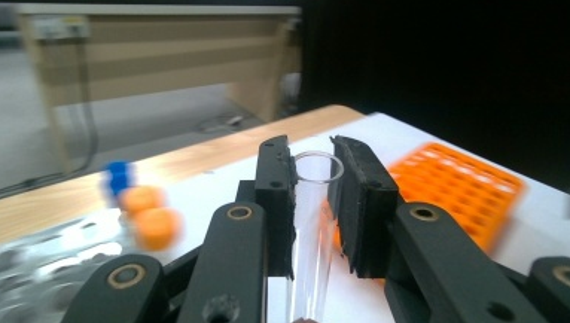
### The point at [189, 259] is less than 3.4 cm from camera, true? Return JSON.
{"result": false}

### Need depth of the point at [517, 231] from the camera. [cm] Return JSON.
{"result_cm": 39.0}

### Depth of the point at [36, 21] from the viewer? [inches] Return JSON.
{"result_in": 43.8}

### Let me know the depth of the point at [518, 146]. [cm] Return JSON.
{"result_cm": 101.8}

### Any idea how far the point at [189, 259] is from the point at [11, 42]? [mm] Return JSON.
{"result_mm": 4243}

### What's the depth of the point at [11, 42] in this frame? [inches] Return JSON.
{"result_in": 122.7}

